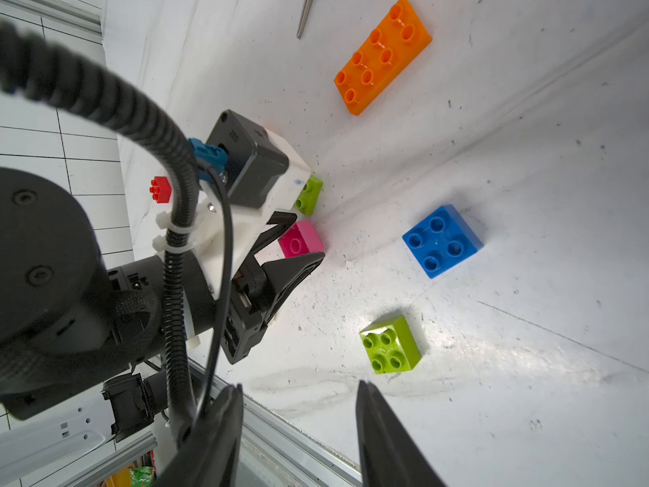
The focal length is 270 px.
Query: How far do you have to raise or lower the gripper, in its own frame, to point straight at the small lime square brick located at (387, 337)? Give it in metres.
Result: Down by 0.06 metres.
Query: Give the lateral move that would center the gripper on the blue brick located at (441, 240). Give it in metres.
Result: Right by 0.08 metres.
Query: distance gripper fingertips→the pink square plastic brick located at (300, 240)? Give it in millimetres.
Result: About 158 millimetres.
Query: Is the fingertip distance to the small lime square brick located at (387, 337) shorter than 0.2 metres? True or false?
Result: True.
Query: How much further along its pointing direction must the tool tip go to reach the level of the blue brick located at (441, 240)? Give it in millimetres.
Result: About 87 millimetres.
